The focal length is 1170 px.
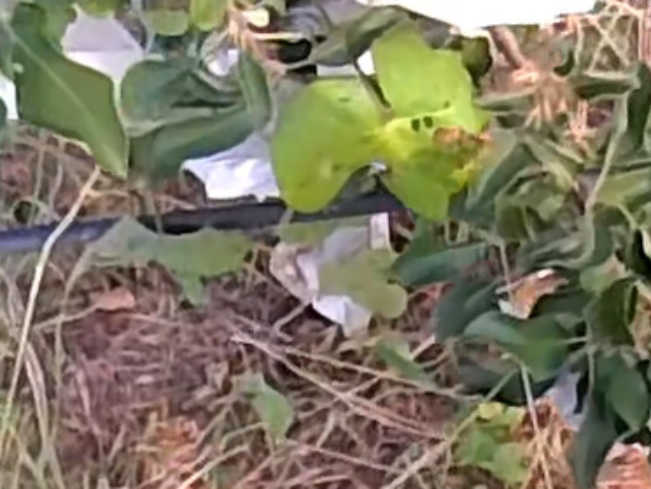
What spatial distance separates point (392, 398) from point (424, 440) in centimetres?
5.0

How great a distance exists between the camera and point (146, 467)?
1.168 m

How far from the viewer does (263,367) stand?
1.125 metres

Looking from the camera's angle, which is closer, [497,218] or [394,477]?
[497,218]

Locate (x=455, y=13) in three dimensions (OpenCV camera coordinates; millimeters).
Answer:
(59, -105, 523)

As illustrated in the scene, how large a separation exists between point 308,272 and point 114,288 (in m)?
0.216

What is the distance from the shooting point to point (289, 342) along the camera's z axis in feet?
3.724

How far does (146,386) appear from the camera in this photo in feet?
3.883

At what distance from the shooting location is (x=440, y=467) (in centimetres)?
112.5

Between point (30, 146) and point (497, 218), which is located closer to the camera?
point (497, 218)

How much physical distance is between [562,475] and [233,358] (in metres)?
0.340

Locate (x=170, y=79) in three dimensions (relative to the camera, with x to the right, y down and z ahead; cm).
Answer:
(-6.3, -6.8, 48.7)

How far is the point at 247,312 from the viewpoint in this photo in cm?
116.5

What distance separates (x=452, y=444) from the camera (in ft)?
3.624

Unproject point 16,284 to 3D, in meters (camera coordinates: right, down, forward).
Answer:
(-0.287, 0.037, 1.130)

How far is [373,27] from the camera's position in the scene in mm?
530

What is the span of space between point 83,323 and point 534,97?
70.4cm

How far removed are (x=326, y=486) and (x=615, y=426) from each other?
0.598 metres

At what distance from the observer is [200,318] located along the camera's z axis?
46.23 inches

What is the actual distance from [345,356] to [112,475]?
9.98 inches
